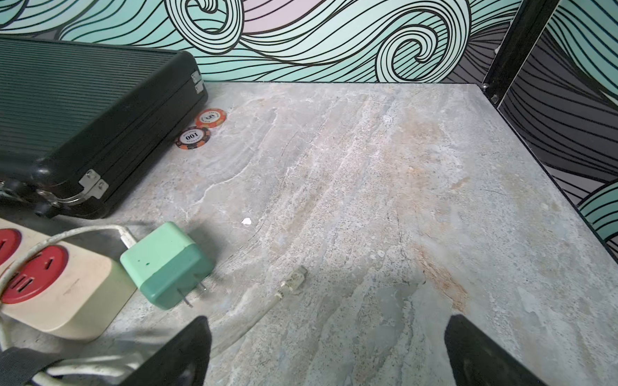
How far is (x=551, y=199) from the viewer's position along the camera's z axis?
0.776ft

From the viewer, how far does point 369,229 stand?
21.8 centimetres

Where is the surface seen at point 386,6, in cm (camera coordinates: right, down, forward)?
(11.6, -26.0, 34.8)

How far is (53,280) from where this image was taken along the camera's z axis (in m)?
0.17

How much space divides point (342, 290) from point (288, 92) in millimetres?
299

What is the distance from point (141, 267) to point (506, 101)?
1.757 feet

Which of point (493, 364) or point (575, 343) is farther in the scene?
point (575, 343)

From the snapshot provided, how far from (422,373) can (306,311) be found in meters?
0.09

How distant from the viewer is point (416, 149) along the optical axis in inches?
11.38

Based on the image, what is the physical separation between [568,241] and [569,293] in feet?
0.18

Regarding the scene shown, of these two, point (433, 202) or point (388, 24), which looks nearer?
point (433, 202)

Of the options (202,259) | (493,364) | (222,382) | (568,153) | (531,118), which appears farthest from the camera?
(531,118)

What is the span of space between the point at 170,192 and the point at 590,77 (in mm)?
490

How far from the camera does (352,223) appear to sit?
0.730 ft

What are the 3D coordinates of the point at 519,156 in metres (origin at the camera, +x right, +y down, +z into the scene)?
(0.265, -0.043, 0.281)

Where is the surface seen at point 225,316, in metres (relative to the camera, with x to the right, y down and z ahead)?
(-0.060, 0.084, 0.176)

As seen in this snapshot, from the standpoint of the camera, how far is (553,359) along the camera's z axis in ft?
0.49

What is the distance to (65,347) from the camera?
16.9cm

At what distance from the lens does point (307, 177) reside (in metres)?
0.26

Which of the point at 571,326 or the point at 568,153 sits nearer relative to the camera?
the point at 571,326

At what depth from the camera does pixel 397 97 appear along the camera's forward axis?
362 mm

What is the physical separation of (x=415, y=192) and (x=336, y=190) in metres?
0.09

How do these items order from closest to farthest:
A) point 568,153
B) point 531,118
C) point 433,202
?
point 433,202
point 568,153
point 531,118
